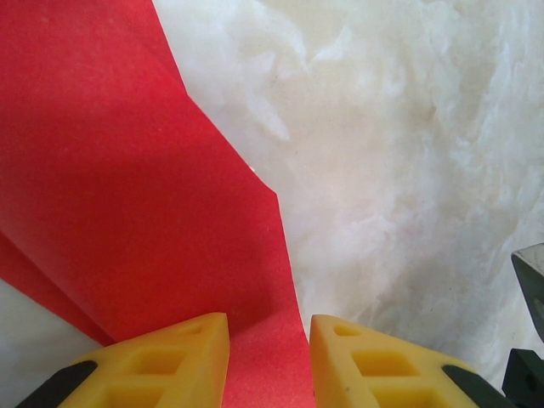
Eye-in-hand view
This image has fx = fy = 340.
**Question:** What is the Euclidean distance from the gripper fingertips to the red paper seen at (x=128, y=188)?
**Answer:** roughly 5.3 centimeters

